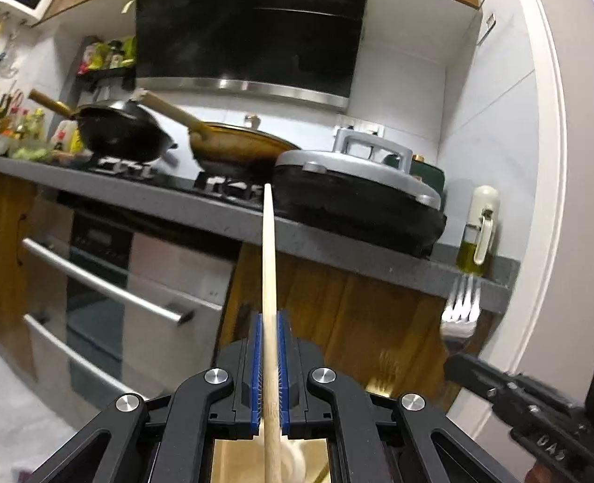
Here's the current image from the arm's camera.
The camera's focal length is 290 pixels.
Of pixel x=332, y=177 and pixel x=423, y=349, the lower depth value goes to pixel x=332, y=177.
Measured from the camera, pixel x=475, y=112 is 608 mm away.
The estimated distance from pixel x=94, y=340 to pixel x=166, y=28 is 1095 mm.
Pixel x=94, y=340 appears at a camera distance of 489 mm.
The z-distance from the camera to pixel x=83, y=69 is 892 mm.
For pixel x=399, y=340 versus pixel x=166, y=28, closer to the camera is pixel x=399, y=340.
